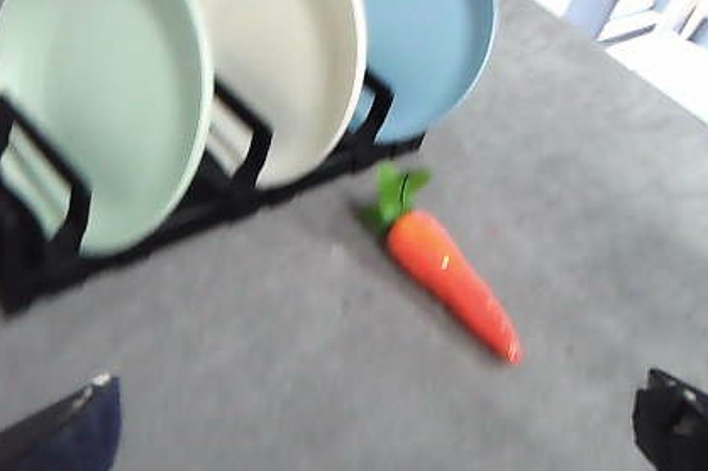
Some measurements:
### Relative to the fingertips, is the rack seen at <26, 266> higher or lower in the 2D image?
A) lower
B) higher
B) higher

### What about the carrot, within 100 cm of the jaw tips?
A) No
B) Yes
B) Yes

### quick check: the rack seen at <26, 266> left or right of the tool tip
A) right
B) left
B) left

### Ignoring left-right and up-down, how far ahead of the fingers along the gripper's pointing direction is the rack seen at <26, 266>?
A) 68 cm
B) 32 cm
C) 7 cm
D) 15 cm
B) 32 cm

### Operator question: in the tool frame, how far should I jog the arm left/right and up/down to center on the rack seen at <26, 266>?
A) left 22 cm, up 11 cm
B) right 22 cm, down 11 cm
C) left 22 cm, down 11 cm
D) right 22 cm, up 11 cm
C) left 22 cm, down 11 cm

